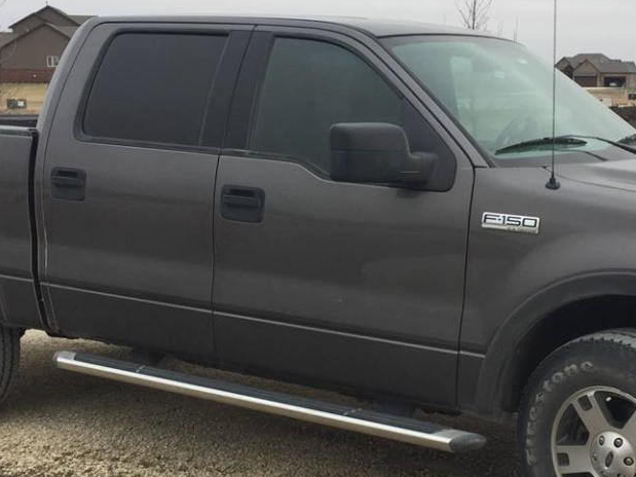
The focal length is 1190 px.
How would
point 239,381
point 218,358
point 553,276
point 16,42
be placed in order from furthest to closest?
point 16,42 → point 239,381 → point 218,358 → point 553,276

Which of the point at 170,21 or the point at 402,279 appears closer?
the point at 402,279

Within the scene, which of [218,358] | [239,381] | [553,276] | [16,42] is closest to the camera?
[553,276]

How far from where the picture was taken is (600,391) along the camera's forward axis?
4087mm

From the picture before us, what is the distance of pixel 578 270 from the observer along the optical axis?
4091 millimetres

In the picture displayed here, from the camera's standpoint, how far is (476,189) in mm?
4364

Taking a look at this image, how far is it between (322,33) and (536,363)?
1.61 m

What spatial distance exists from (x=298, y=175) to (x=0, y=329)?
6.52 feet

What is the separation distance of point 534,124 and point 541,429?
1285 mm

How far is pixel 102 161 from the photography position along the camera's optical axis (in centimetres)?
536

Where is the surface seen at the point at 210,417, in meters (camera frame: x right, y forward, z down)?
(-0.56, 6.21, 0.93)

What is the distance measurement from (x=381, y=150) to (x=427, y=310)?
0.65m

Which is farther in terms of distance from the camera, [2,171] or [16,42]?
[16,42]

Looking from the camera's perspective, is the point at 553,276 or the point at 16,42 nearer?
the point at 553,276

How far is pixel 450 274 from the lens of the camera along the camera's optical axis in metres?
4.40

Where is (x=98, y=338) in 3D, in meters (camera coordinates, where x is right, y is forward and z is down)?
(-1.01, 5.56, 0.46)

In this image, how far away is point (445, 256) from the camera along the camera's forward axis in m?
4.40

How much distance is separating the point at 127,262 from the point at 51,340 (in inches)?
116

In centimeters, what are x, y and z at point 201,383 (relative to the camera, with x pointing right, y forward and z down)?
(-49, 510, 62)

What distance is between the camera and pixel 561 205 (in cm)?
419

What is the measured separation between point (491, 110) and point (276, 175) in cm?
90

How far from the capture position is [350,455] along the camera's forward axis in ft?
18.2

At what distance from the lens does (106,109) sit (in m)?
5.50
